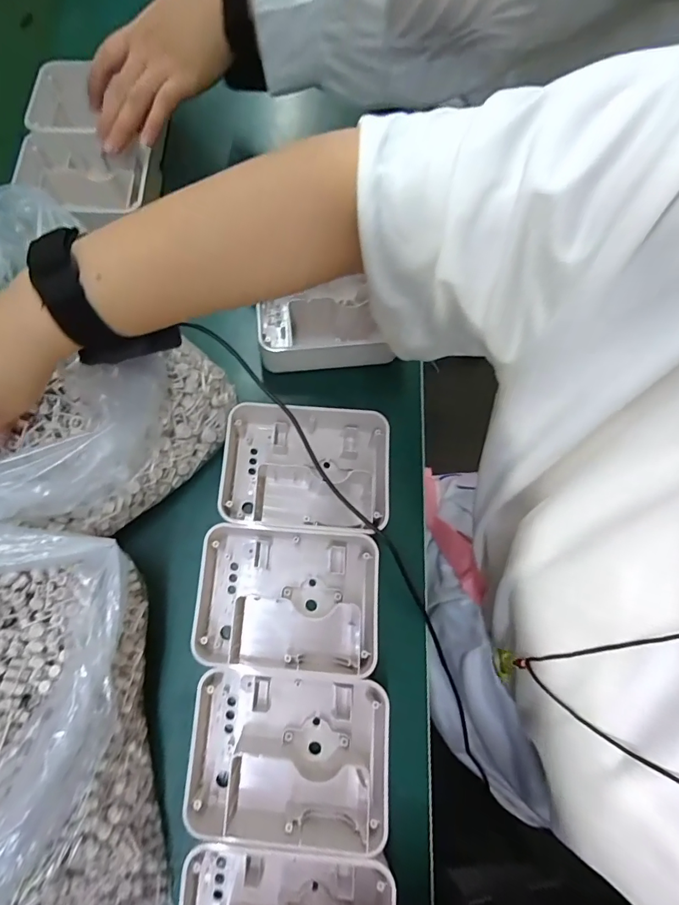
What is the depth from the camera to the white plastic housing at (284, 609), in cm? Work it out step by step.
Edge pixels: (196, 601), (377, 601)
Physical span parallel to the image plane ≈ 13.6 cm
Span in the image = 377 - 196 = 181 px
Focal length ≈ 420 px
Depth = focal length * physical span / span in the image = 420 * 13.6 / 181 = 31.6 cm
